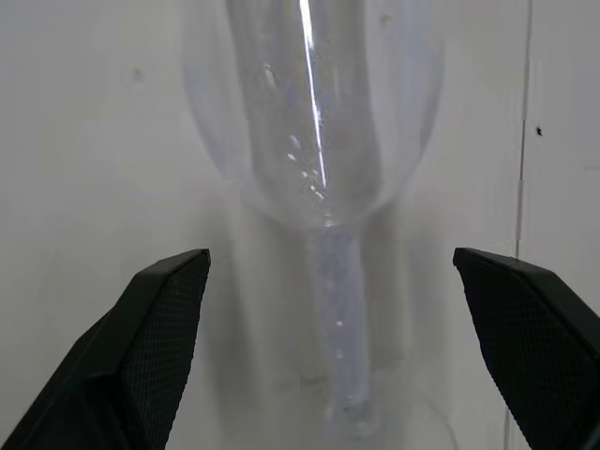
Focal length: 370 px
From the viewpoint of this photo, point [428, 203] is 15.8 centimeters away.
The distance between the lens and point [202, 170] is 13.6 centimeters.
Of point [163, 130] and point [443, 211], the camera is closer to point [163, 130].
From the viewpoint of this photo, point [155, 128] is 13.0 centimeters away.
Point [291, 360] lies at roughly 15.8 centimeters from the camera.
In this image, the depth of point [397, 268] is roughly 15.7 centimeters.
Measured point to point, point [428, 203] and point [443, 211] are 1.0 centimeters apart.
